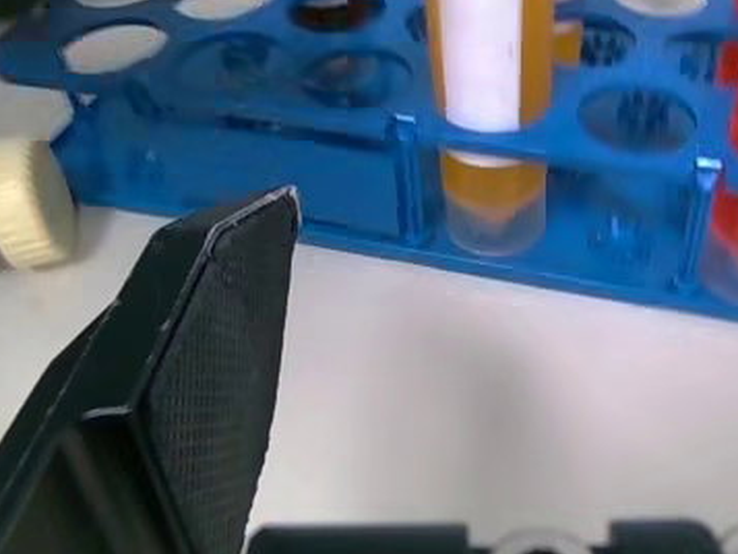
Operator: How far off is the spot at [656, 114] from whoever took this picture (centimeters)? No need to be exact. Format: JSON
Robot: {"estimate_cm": 20}
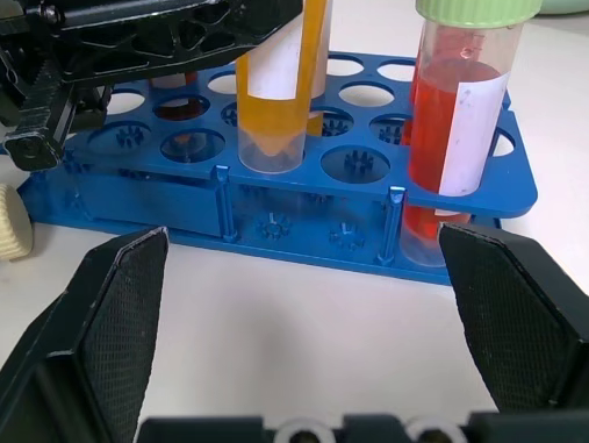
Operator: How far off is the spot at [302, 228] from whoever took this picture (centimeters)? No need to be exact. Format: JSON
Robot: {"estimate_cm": 22}
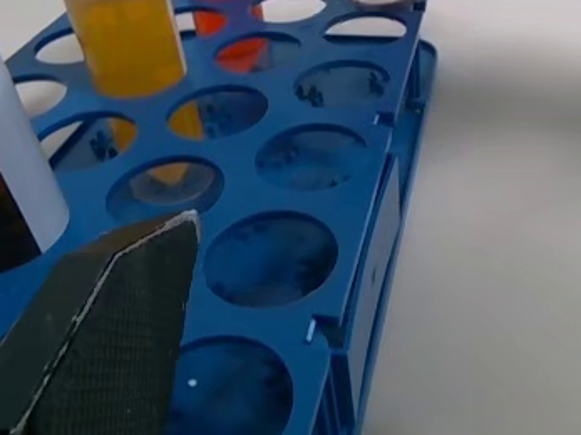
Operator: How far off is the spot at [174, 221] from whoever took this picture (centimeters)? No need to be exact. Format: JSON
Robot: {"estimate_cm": 10}
